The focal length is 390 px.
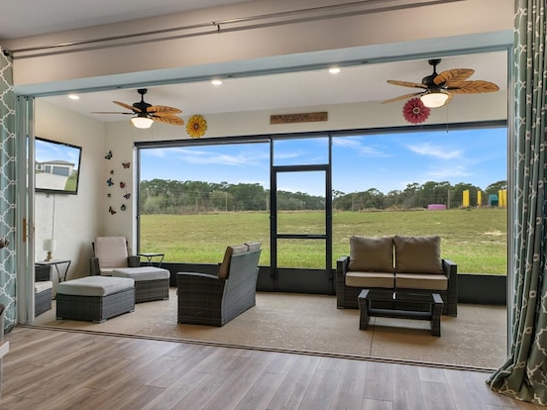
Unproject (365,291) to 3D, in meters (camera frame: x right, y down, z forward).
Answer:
(1.03, 0.98, 4.38)

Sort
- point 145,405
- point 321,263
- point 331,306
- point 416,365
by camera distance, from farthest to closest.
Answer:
point 321,263, point 331,306, point 416,365, point 145,405

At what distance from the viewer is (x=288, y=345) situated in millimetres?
3658

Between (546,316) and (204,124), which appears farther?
(204,124)

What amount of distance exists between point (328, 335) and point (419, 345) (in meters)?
0.87

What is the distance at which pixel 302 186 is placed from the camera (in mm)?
6387

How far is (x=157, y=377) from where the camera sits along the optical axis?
2.85 meters

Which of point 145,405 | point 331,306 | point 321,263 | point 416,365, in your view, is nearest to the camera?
point 145,405

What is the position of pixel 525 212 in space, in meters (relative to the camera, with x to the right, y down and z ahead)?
(1.71, 0.05, 2.63)

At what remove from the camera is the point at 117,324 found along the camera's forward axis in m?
4.34

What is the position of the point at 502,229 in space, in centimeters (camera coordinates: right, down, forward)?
(336, 36, 568)

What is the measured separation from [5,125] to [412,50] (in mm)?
3995

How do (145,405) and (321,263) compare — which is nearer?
(145,405)

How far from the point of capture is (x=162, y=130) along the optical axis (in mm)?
6963

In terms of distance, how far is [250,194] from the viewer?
22.1ft

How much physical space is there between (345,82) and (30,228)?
413cm

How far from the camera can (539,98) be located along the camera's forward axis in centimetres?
259

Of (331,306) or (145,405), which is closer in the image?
(145,405)

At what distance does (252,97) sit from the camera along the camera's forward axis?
576cm

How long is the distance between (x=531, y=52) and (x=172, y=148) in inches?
225

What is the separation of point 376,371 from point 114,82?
358 centimetres

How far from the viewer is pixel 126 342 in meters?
3.66

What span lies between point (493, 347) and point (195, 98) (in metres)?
4.84
